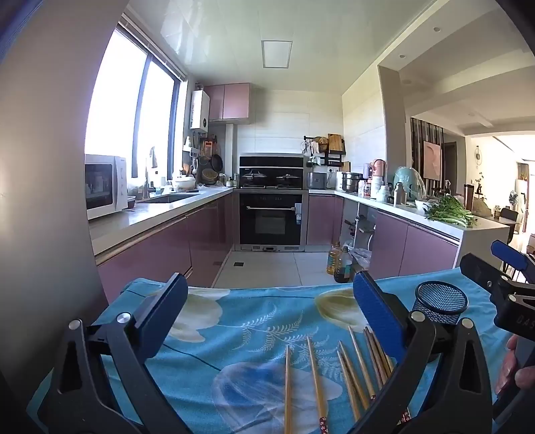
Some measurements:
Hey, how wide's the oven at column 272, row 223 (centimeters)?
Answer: 86 cm wide.
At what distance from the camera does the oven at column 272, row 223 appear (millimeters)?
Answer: It's about 2556 mm away.
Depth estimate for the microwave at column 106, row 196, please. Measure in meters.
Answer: Depth: 0.64 m.
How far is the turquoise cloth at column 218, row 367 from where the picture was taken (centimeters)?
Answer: It's about 21 cm away.
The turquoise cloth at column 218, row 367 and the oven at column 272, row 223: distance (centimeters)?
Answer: Just about 235 cm.
